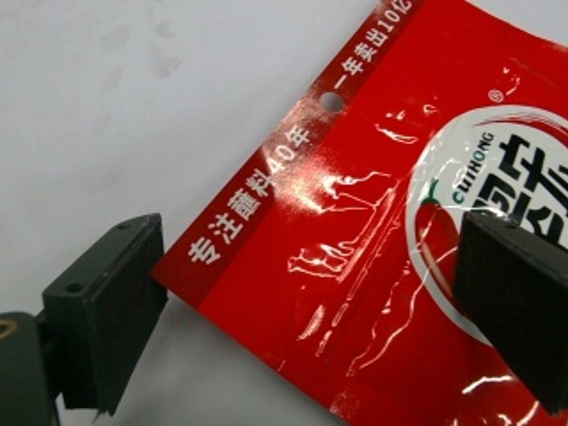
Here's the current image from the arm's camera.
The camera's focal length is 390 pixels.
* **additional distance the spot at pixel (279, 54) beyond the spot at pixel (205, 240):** 2.4 inches.
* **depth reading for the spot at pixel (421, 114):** 5.2 inches.
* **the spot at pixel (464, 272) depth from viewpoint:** 3.7 inches.
